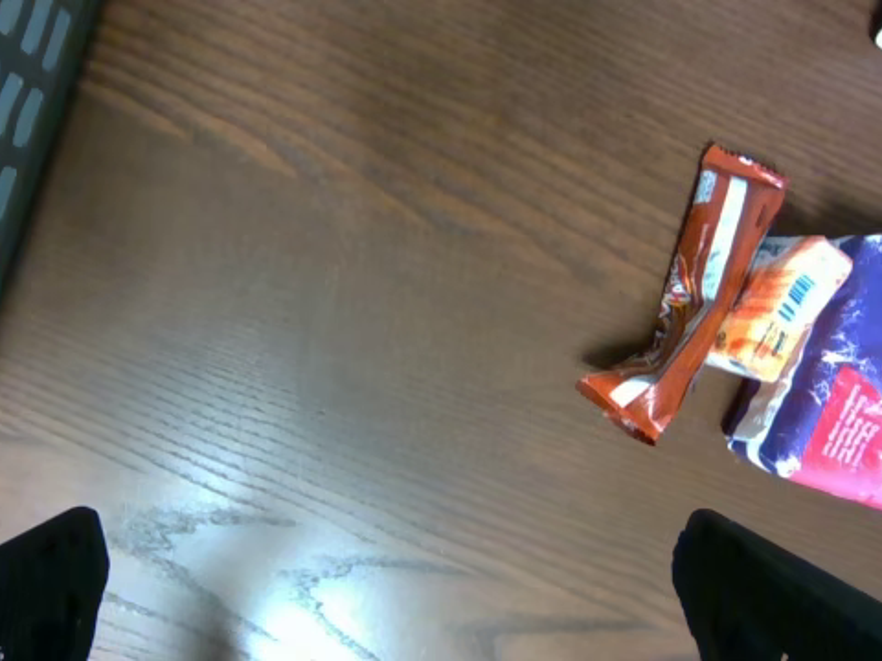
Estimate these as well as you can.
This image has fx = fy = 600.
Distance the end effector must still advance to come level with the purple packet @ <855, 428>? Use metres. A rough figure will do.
0.18 m

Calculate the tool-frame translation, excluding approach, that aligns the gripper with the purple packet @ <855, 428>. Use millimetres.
236 mm to the right and 103 mm down

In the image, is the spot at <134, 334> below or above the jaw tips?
above

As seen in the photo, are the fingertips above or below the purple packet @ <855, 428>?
below

